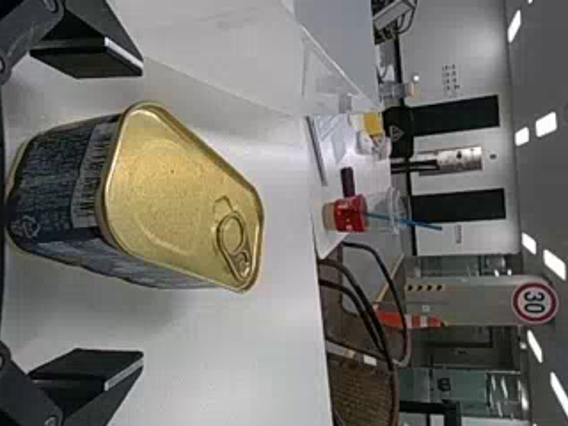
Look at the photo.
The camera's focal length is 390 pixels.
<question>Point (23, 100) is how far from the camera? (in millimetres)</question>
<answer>151</answer>
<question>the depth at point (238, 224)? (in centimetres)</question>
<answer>19.1</answer>
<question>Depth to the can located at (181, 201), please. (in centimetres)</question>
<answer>15.4</answer>
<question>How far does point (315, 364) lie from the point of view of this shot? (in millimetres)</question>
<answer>408</answer>
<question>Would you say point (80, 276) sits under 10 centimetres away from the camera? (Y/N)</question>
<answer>N.</answer>
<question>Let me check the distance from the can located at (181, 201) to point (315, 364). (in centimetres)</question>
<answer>31.2</answer>
